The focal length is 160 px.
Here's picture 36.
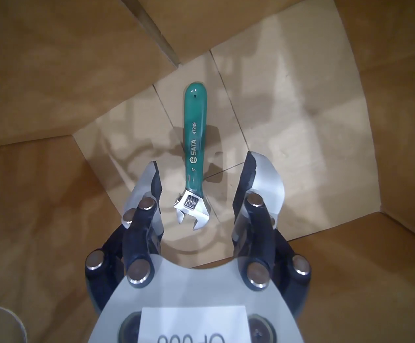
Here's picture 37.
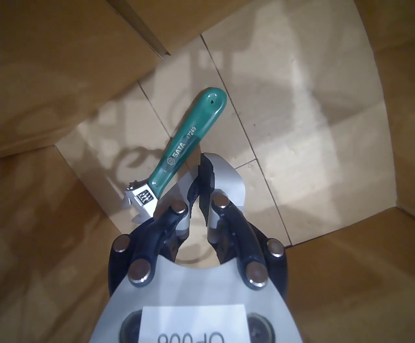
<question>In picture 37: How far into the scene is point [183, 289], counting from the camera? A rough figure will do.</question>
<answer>about 7cm</answer>
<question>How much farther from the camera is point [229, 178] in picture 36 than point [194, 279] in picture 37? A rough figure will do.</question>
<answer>10cm</answer>
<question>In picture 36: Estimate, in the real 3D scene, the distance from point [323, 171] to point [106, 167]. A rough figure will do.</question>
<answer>about 24cm</answer>
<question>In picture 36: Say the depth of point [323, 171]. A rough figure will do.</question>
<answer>about 16cm</answer>
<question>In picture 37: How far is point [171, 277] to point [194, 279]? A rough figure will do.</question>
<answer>about 1cm</answer>
